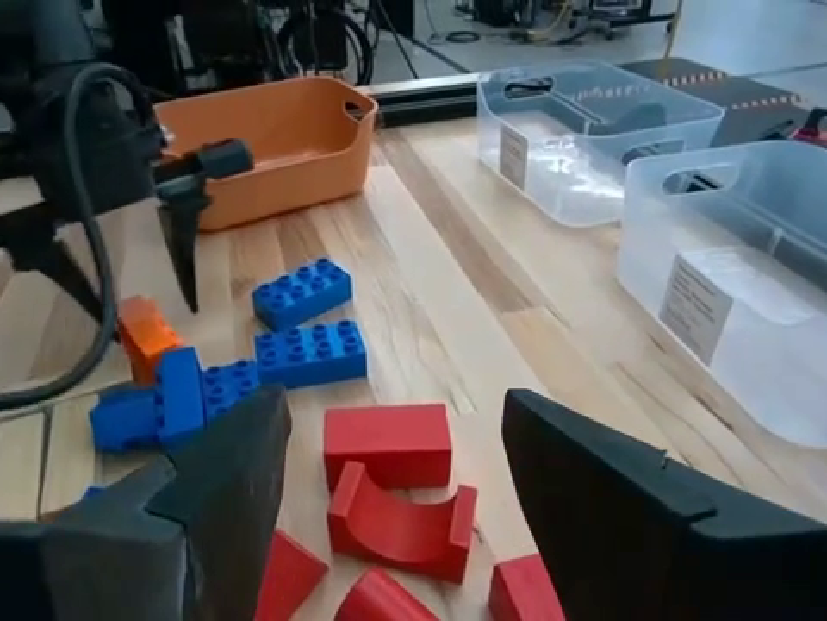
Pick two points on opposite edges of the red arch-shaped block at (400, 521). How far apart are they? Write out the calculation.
Physical size ≈ 5.9 cm
Endpoints: (329, 506), (471, 537)
Size in the image = √((471 - 329)² + (537 - 506)²) = 145 px
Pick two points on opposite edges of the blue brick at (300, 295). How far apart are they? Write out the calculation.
Physical size ≈ 6.9 cm
Endpoints: (257, 316), (347, 273)
Size in the image = √((347 - 257)² + (316 - 273)²) = 100 px
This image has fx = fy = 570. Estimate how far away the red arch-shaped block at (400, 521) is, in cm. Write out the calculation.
Depth = focal length · physical size / size in the image = 570 · 5.9 / 145 = 23.2 cm
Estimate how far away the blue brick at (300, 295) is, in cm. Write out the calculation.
Depth = focal length · physical size / size in the image = 570 · 6.9 / 100 = 39.3 cm
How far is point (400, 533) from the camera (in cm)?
25.0
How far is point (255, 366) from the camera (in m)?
0.329
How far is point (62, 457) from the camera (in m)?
0.306
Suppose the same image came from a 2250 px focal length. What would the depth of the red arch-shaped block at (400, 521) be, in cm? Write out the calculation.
Depth = focal length · physical size / size in the image = 2250 · 5.9 / 145 = 91.6 cm
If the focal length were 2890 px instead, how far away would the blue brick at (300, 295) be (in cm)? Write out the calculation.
Depth = focal length · physical size / size in the image = 2890 · 6.9 / 100 = 199.4 cm
